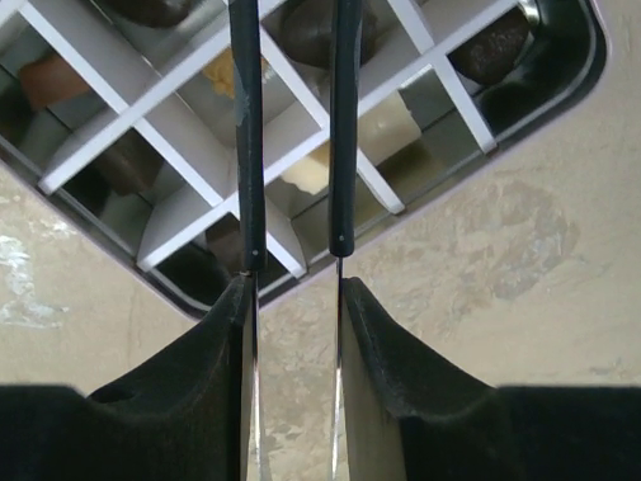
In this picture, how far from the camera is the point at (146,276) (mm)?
209mm
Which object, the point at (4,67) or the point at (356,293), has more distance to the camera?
the point at (4,67)
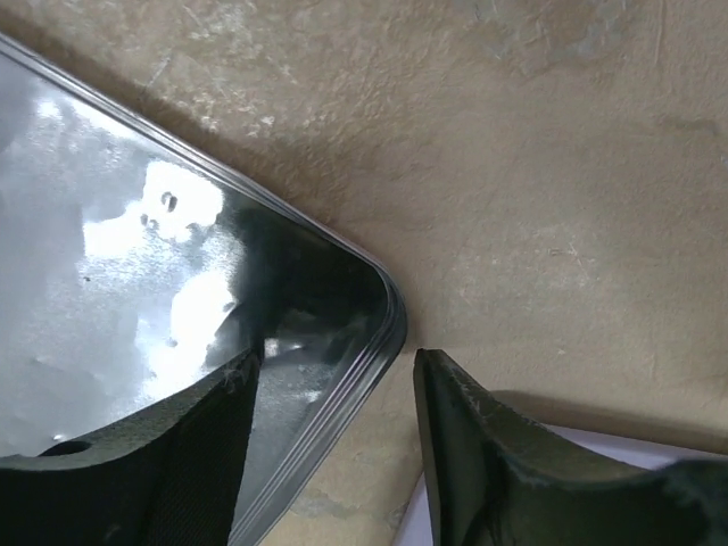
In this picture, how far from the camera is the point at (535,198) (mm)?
139mm
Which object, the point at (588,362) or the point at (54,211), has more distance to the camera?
the point at (588,362)
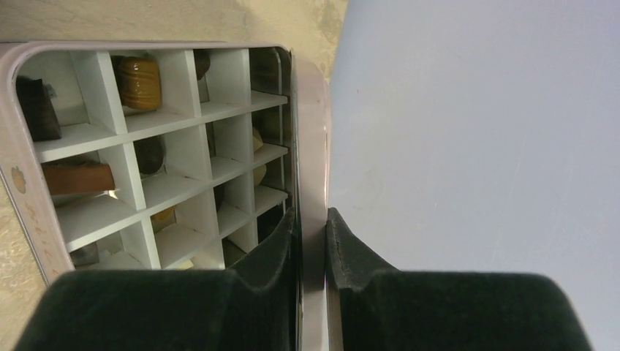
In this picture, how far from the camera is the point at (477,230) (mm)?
370mm
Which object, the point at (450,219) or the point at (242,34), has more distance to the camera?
the point at (450,219)
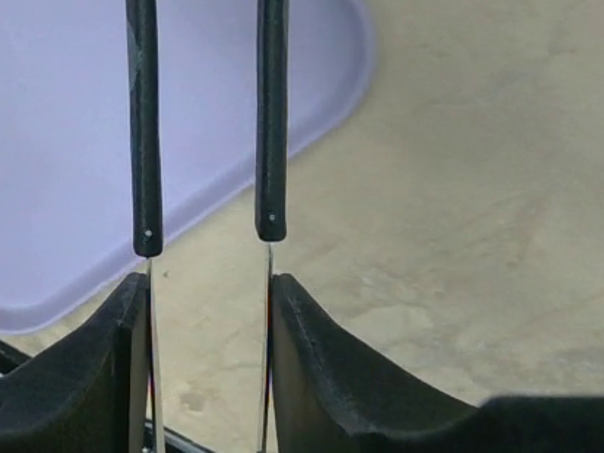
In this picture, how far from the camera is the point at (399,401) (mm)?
78mm
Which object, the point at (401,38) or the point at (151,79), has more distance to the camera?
the point at (401,38)
